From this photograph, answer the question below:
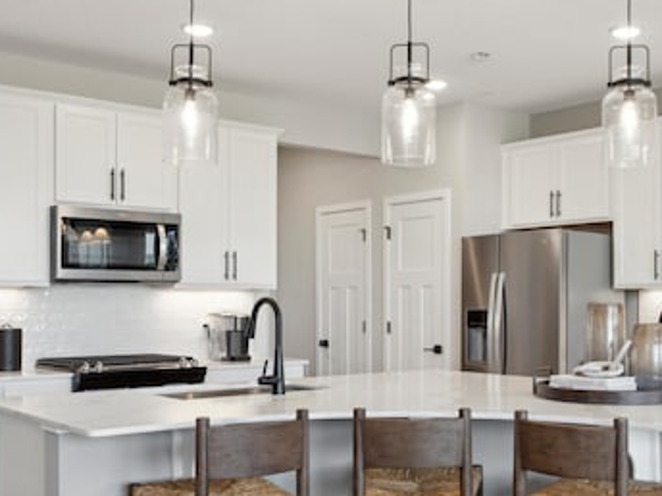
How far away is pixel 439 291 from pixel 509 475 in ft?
11.1

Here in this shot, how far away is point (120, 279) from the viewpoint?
5.43 metres

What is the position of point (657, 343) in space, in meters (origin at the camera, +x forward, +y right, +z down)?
(3.16, 1.16, 0.34)

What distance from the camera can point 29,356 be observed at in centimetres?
543

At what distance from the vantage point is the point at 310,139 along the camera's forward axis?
6571 millimetres

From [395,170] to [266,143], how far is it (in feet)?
4.17

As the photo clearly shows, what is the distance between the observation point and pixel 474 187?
6.48 m

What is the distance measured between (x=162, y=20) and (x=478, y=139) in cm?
260

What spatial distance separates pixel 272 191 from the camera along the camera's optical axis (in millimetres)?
6165

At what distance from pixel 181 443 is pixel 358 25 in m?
2.54

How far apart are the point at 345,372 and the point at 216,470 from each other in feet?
15.7

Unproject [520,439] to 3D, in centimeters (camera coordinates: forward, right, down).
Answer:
(263, 56, 56)

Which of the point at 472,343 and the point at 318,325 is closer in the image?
the point at 472,343

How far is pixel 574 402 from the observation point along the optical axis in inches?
122

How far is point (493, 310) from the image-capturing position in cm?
596

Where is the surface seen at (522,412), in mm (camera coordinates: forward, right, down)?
(2643, 563, 484)

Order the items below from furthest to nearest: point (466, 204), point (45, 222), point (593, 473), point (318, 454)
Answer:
point (466, 204) > point (45, 222) > point (318, 454) > point (593, 473)

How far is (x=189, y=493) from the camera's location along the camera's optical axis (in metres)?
2.79

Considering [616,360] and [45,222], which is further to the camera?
[45,222]

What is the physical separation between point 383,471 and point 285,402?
421 mm

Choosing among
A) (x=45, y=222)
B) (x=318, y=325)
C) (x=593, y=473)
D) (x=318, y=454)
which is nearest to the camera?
(x=593, y=473)

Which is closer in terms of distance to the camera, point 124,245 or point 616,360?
point 616,360

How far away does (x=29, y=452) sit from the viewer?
3078mm
